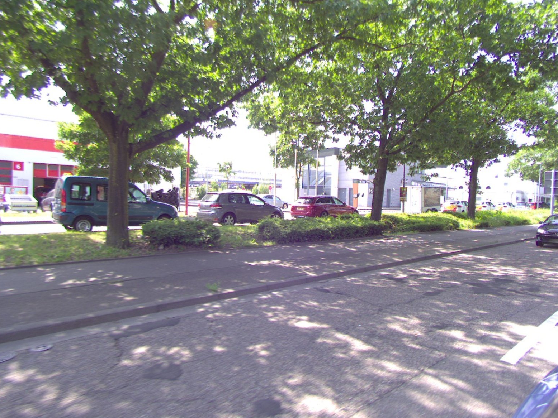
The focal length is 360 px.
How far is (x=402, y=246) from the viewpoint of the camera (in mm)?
11726

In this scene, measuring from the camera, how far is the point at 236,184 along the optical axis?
71.7 m

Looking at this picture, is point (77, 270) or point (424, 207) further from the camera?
point (424, 207)

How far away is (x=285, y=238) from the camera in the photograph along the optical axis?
1085cm

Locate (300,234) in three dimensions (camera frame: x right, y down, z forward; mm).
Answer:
(676, 784, 11279)

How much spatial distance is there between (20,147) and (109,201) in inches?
1014

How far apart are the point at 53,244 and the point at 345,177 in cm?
4249

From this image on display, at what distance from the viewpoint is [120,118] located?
785cm

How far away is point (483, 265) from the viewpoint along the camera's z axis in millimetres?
9483

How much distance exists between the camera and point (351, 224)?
13063 mm

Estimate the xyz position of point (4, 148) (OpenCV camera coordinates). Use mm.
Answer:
(-21475, -4602, 27076)

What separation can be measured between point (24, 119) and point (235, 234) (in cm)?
2631

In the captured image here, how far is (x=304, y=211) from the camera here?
60.6ft

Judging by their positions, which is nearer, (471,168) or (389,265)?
(389,265)

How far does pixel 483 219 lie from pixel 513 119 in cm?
728

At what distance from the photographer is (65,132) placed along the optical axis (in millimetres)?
17410

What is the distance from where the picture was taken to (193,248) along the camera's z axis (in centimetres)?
880

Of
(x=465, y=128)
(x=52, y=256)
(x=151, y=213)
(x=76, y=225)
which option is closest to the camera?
(x=52, y=256)

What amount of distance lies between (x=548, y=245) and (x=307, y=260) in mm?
12337

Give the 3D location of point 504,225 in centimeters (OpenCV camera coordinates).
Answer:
(1517, 103, 2456)

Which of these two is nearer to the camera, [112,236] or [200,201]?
[112,236]

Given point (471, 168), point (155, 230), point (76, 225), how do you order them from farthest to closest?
point (471, 168)
point (76, 225)
point (155, 230)

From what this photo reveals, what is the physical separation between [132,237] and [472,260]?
9.51 meters
